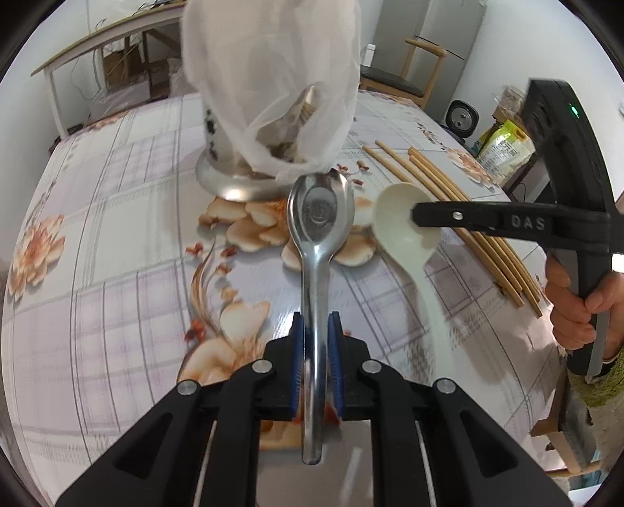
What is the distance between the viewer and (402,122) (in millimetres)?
347

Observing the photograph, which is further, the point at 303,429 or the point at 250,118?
the point at 250,118

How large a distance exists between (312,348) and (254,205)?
4.47 inches

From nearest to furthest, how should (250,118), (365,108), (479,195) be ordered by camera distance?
(250,118), (479,195), (365,108)

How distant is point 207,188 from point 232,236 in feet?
0.19

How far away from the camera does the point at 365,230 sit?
17.9 cm

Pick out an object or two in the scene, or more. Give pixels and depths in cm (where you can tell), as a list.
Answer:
- white plastic bag (272, 77): 10.1 cm
- chair (410, 77)
- steel spoon (320, 219): 14.9 cm
- metal utensil holder (233, 183): 17.4 cm
- floral tablecloth table (115, 242): 13.8 cm

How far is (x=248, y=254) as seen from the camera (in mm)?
152

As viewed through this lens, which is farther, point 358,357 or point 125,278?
point 125,278

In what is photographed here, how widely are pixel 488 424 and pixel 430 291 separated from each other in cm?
12.3

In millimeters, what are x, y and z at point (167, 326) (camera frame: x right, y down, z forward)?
(-82, 40, 115)

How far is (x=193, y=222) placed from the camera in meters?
0.16

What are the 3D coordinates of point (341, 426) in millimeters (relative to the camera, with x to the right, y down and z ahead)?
(15, 87, 99)

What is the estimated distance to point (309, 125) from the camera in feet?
0.45

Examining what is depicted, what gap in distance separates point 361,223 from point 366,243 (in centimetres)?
2.0

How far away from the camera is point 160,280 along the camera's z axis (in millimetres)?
130

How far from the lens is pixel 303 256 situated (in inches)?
5.80

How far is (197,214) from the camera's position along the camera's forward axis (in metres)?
0.17
